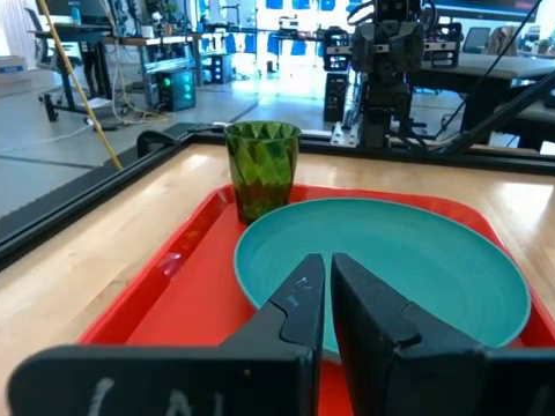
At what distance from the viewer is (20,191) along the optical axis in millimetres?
2278

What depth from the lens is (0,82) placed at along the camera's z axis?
4.570 meters

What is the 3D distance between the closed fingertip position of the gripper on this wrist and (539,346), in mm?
252

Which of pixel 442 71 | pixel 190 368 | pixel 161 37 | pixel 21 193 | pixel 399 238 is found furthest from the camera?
pixel 161 37

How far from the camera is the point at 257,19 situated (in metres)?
4.562

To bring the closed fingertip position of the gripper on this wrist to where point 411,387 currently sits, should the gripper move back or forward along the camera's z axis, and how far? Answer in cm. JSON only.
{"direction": "back", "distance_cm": 5.8}

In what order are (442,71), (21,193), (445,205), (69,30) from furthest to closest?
(69,30) > (21,193) > (442,71) > (445,205)

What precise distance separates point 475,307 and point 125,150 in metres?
3.087

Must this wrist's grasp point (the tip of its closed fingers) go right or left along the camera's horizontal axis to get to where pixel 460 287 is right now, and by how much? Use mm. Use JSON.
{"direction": "right", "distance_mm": 151}

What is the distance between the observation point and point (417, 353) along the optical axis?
2.15 inches

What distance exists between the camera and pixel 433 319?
67mm

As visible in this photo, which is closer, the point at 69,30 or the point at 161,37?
the point at 69,30

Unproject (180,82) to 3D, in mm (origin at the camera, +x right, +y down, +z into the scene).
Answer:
(-1050, -1370, 4134)

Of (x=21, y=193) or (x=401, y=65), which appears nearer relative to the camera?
(x=401, y=65)

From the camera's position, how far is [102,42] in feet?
11.971

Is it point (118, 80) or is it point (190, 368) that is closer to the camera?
point (190, 368)

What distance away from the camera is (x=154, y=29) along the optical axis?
4097 mm

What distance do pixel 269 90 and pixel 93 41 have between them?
2.011 metres

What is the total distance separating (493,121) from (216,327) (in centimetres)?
58.5

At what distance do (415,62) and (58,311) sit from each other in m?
0.486

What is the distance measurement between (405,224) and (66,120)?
158.36 inches

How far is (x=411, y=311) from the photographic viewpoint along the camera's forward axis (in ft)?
0.230

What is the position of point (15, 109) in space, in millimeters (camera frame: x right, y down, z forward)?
(-2727, -1031, 3988)

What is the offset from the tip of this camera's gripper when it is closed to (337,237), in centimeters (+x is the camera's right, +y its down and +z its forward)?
(5.0, 1.2, 29.7)

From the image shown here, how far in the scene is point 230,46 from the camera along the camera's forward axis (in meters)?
4.811

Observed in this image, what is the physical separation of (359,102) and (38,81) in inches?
215.45

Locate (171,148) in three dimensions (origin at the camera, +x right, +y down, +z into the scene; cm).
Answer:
(-18.9, -10.7, 68.1)
